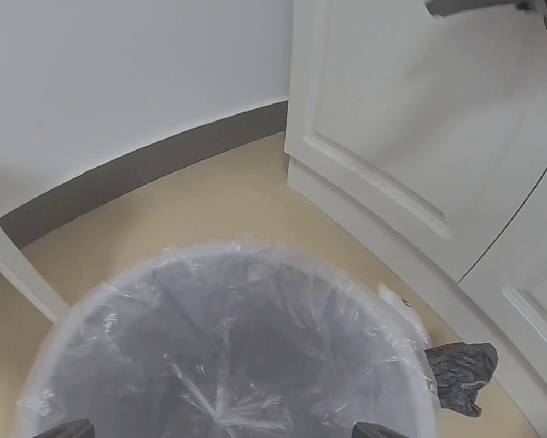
Operator: Not the pixel distance, the real one: how far is point (393, 358) from point (73, 172) (centimeters)?
Robot: 62.8
Operator: For this image, determine the depth of point (393, 358). I need it in centimeters.
Robot: 14.8
Operator: Does the camera see point (15, 292) from a shorter distance than point (172, 74)? (Y/N)
Robot: Y
Operator: Are the camera and point (362, 306) separated by more than 30 centimetres? (Y/N)
Robot: N
Operator: What is the distance between point (172, 74) and point (15, 292), measured point to point (centimeters)?
Robot: 54.7
Operator: What's the straight distance from point (362, 306) over to point (192, 223) (centimeters)?
Robot: 44.9
